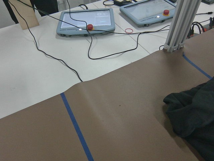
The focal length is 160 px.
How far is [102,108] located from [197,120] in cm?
21.8

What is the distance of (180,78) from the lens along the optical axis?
0.454 m

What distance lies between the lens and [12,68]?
659 mm

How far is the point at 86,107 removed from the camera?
0.405 meters

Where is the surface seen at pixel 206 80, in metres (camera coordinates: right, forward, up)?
(0.286, 0.446, 0.001)

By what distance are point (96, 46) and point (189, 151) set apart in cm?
56.0

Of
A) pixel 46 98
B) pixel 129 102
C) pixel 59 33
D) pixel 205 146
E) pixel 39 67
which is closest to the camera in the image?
pixel 205 146

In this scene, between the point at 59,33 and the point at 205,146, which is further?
the point at 59,33

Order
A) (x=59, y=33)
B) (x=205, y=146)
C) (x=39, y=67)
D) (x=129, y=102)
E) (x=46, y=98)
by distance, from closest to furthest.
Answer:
(x=205, y=146), (x=129, y=102), (x=46, y=98), (x=39, y=67), (x=59, y=33)

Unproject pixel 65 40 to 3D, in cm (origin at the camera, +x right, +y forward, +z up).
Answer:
(-21.0, 77.5, 20.4)

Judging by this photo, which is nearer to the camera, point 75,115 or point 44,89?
point 75,115

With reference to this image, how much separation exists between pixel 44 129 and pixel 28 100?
225mm

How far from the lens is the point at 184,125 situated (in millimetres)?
343

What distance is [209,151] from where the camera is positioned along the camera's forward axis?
320 millimetres

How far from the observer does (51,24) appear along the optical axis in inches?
34.47

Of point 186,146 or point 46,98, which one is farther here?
point 46,98

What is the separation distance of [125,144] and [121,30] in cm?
62.1

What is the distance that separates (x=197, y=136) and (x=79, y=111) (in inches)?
10.95

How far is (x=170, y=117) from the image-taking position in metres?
0.366

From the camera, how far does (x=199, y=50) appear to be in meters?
0.528

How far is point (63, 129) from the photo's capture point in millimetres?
370

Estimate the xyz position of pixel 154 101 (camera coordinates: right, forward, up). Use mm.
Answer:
(125, 409, -53)

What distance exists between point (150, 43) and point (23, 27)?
0.671 metres
